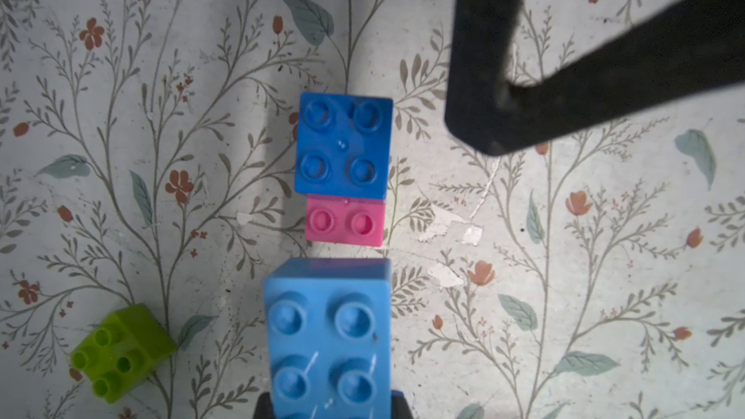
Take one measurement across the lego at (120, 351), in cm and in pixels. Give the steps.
Physical size ≈ 3.2 cm
Edges: (99, 324), (143, 379)
Size in the image = √((143 − 99)² + (379 − 324)²) = 70 px
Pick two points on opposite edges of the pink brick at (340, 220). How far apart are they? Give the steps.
Physical size ≈ 3.0 cm
Edges: (306, 217), (383, 224)
Size in the image = √((383 − 306)² + (224 − 217)²) = 77 px
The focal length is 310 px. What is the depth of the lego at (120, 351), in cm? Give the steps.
Distance = focal length × physical size / size in the image = 310 × 3.2 / 70 = 14.2 cm
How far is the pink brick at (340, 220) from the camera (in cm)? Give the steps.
Distance = focal length × physical size / size in the image = 310 × 3.0 / 77 = 12.1 cm
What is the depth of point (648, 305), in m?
0.152
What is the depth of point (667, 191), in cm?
15.0
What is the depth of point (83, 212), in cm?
17.0
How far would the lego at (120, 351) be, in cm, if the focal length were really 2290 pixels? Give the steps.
Distance = focal length × physical size / size in the image = 2290 × 3.2 / 70 = 104.7 cm
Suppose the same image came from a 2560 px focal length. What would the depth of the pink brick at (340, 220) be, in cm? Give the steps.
Distance = focal length × physical size / size in the image = 2560 × 3.0 / 77 = 99.7 cm
